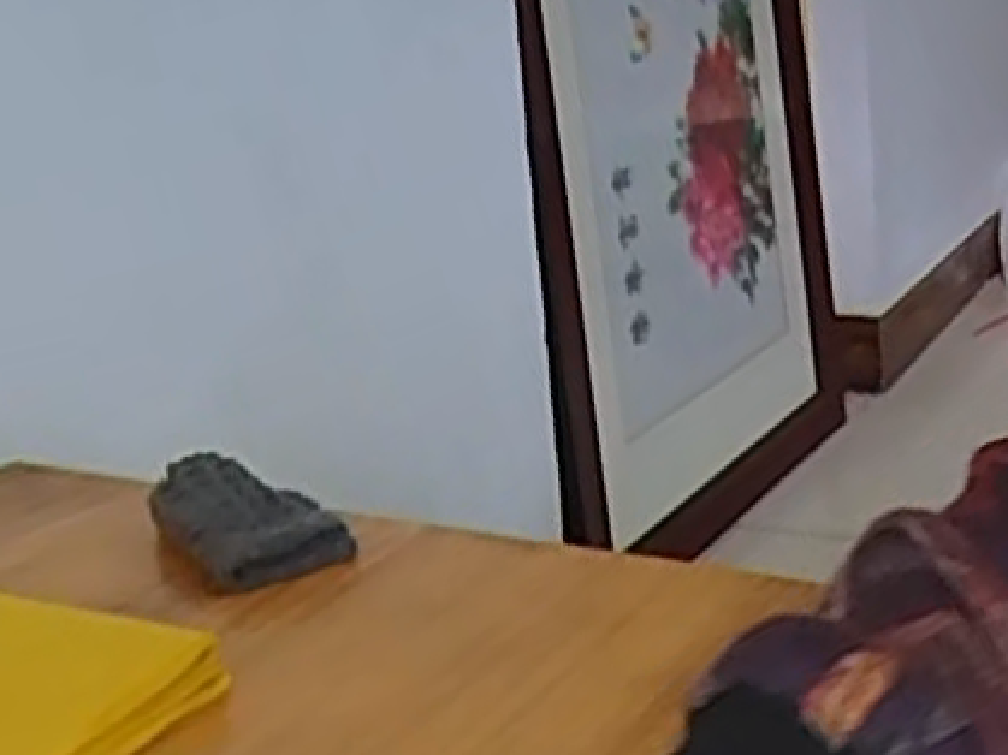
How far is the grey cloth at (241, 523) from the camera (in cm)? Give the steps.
Endpoints: (167, 465), (353, 559)
Actual span ~ 9.9 cm
Span in the image = sqrt((353 - 167)**2 + (559 - 465)**2) = 208 px
Focal length ~ 1480 px
Depth = focal length * actual span / span in the image = 1480 * 9.9 / 208 = 70.4 cm
